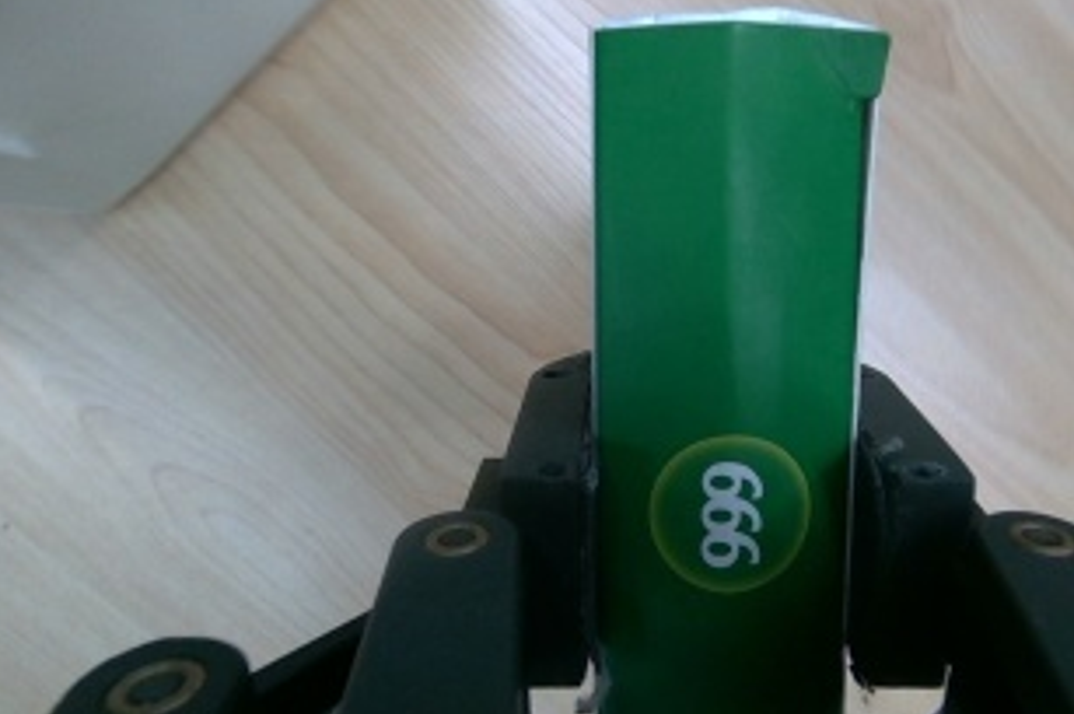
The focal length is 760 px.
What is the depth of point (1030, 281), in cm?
27.8
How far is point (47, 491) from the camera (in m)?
0.253
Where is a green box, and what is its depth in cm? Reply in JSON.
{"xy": [739, 92], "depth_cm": 7.6}
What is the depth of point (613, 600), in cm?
8.7
